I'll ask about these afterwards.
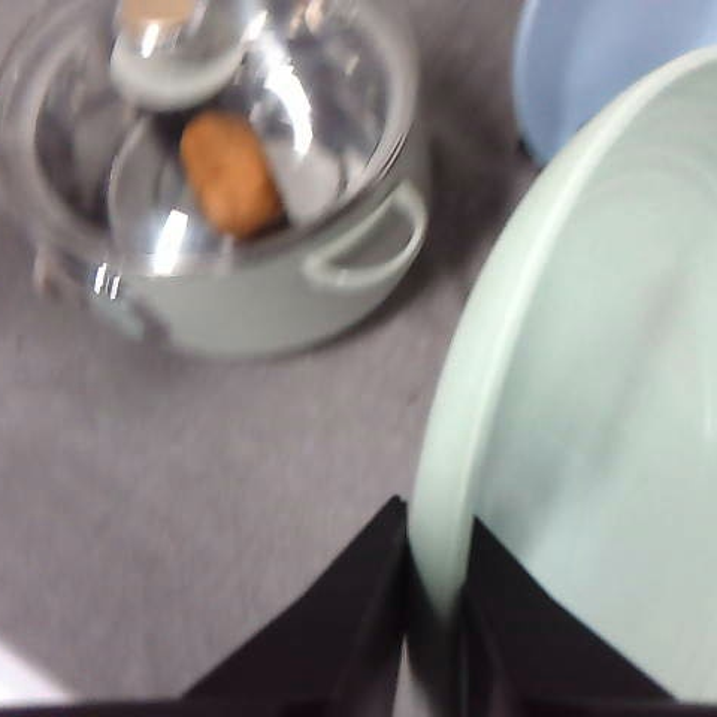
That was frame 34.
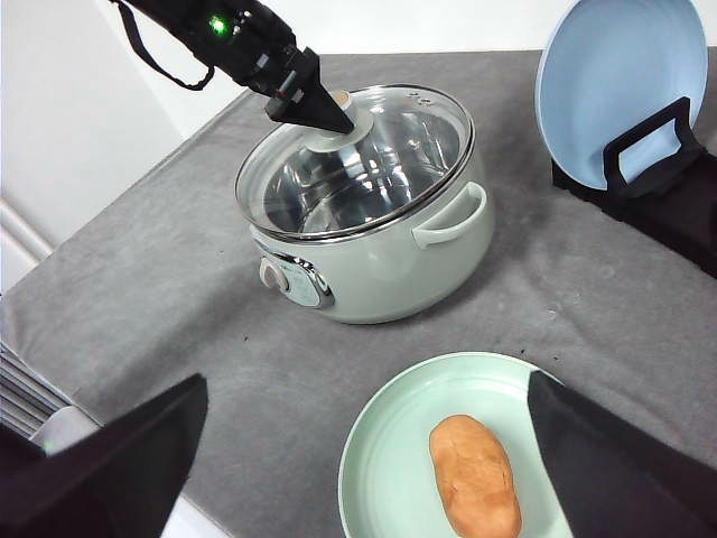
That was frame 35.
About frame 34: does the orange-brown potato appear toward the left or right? left
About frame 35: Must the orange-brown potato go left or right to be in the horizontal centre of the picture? left
